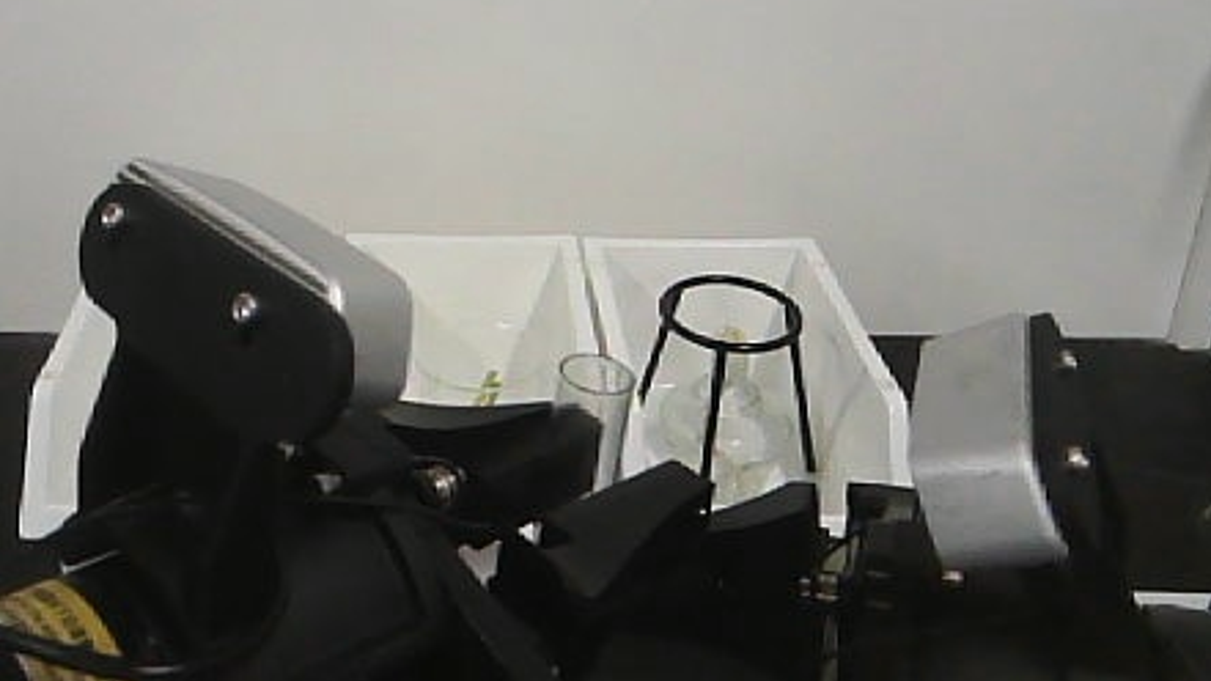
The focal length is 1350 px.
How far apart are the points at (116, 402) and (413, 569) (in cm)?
6.4
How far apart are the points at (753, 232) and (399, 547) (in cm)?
74.1
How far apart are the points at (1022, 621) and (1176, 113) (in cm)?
75.7
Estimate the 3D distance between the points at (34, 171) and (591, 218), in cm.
39.3
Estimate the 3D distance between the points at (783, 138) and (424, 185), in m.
0.25
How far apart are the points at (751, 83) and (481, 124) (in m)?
0.18
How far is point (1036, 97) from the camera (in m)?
0.93
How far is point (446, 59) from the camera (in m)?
0.91
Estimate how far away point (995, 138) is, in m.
0.94
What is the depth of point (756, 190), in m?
0.94
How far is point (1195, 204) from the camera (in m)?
0.94
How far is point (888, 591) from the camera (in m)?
0.30
